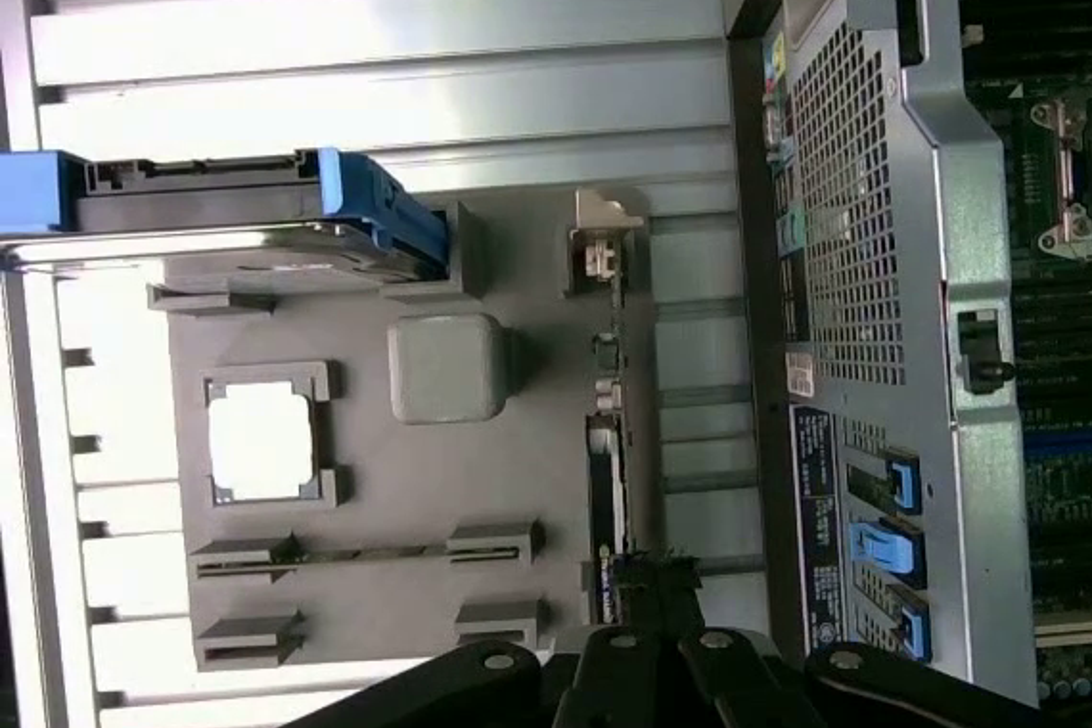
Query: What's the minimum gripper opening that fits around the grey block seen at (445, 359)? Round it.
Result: 0.03 meters
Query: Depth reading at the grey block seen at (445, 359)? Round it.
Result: 0.20 meters
